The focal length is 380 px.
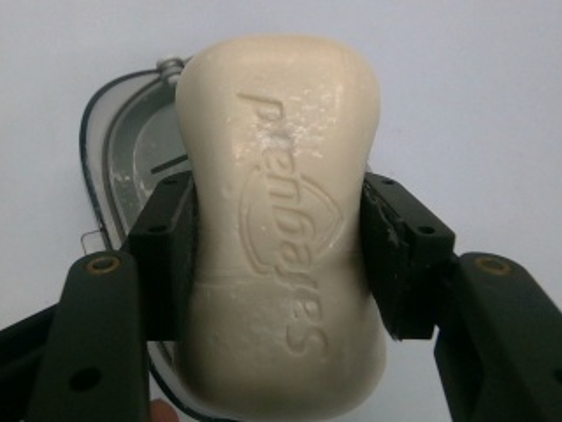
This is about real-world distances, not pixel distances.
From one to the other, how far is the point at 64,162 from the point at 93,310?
0.125 m

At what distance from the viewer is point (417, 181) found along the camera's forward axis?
0.190m

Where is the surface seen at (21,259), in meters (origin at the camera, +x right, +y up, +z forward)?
(-0.107, -0.020, 0.149)

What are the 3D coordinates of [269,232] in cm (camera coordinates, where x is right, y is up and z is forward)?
(-0.3, -0.5, 8.3)

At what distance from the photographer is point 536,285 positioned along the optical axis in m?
0.070

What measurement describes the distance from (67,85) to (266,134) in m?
0.130

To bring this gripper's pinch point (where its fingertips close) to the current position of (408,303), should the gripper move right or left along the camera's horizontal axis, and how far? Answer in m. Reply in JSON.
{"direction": "right", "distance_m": 0.029}

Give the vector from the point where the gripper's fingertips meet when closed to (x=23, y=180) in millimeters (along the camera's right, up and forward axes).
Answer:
(-106, 9, 46)

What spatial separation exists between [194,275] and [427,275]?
5.0 cm

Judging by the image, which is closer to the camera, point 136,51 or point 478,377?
point 478,377

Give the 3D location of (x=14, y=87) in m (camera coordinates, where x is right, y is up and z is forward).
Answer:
(-0.118, 0.055, 0.159)

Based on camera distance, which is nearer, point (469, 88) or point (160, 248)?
point (160, 248)

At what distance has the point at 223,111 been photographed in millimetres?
81

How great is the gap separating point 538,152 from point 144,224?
20.3cm

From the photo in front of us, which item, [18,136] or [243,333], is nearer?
[243,333]

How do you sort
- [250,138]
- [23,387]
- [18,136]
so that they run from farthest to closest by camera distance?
1. [18,136]
2. [250,138]
3. [23,387]

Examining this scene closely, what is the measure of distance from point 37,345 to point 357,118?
0.257 feet

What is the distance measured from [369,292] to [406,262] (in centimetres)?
1.9

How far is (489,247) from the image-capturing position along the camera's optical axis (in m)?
0.191

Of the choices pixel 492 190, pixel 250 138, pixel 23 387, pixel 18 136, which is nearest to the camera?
pixel 23 387

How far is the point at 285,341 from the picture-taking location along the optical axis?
0.083 m

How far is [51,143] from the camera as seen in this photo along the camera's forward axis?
159 millimetres

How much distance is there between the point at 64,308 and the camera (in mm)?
59

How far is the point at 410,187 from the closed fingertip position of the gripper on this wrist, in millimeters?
105

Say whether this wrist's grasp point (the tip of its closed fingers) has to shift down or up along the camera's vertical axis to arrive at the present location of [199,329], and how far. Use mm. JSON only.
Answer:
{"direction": "down", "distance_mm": 31}

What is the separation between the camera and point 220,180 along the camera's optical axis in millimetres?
83

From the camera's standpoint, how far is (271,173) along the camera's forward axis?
8.2 centimetres
